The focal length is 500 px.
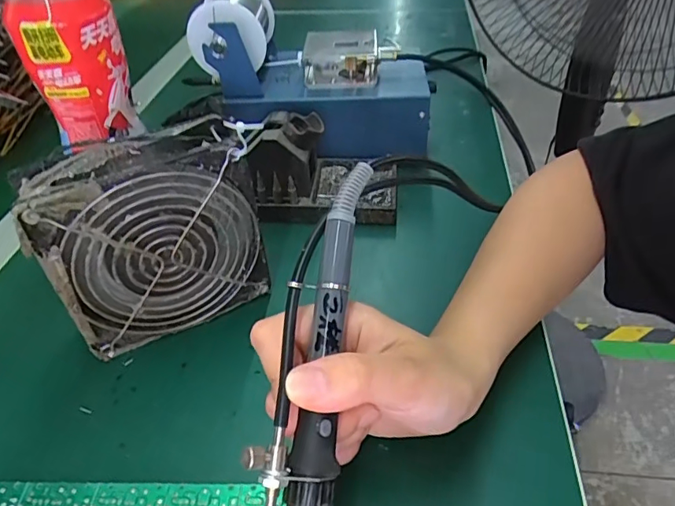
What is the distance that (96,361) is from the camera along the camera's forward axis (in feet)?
1.036

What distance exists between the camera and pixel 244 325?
1.115 feet

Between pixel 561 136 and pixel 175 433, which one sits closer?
pixel 175 433

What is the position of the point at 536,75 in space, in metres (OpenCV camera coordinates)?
(0.248, -0.222, 0.629)

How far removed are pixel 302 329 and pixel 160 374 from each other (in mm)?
141

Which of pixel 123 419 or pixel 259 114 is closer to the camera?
pixel 123 419

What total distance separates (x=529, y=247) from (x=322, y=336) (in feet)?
0.525

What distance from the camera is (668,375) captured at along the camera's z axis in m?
1.154

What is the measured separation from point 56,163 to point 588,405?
3.771 feet

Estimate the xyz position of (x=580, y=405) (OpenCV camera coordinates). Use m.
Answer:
(0.530, 0.333, 1.097)

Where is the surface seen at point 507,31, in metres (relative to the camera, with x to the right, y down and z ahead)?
(0.198, -0.258, 0.586)

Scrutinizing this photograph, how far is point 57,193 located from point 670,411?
1260 mm

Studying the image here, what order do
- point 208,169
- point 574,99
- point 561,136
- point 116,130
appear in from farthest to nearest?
point 561,136 → point 574,99 → point 116,130 → point 208,169

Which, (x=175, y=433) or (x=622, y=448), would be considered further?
(x=622, y=448)

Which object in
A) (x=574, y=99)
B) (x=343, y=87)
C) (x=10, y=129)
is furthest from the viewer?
(x=574, y=99)

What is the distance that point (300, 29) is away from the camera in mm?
874

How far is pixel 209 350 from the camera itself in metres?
0.322

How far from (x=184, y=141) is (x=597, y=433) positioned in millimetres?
1086

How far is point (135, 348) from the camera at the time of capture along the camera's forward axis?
0.324 metres

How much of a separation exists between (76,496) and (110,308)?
101 mm

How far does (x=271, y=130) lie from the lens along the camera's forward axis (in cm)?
38.7

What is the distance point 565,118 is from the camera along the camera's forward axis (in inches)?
28.17

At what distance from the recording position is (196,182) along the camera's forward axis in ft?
0.904
